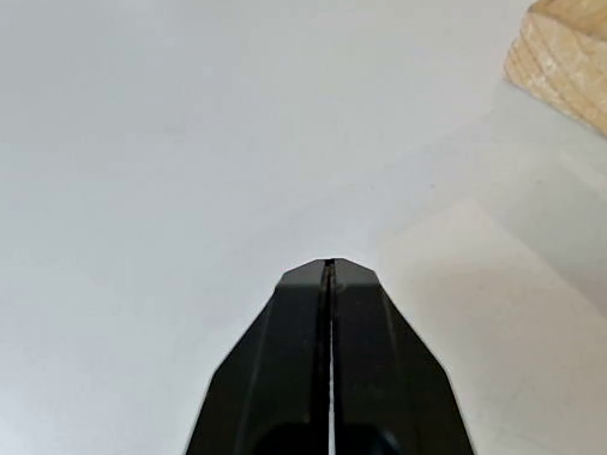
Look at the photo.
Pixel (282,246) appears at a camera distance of 13 cm.
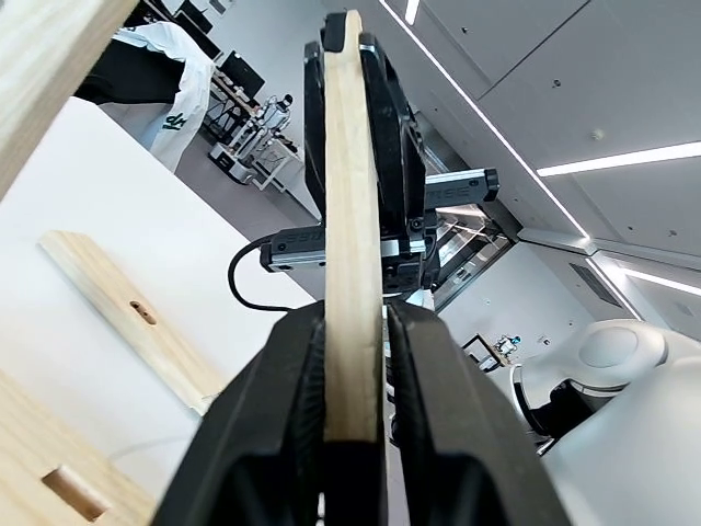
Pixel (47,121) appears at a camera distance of 16 cm.
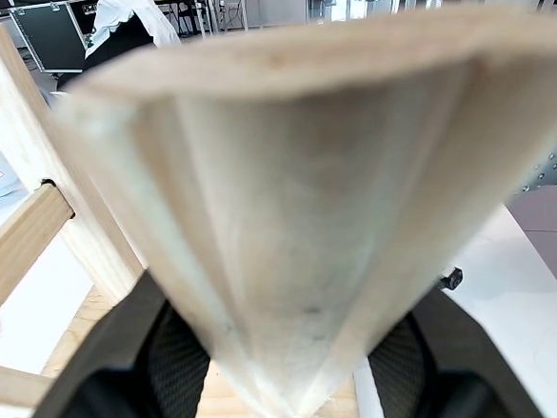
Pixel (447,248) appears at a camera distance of 5 cm.
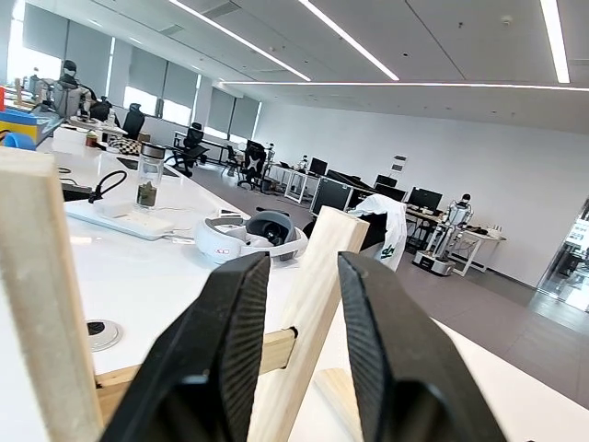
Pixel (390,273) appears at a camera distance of 8 cm.
